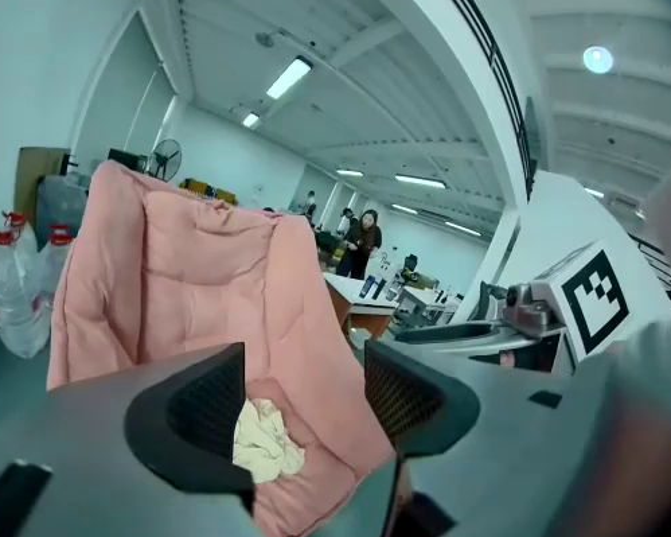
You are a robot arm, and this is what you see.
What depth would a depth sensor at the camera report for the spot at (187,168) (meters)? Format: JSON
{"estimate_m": 3.79}
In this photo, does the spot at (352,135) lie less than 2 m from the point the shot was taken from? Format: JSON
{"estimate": false}
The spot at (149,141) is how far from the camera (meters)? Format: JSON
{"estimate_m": 2.60}
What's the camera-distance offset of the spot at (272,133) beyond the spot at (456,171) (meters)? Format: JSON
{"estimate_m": 0.91}
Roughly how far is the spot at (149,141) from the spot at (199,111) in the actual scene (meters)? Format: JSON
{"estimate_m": 1.59}
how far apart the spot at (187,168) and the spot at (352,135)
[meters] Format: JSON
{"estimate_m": 4.01}
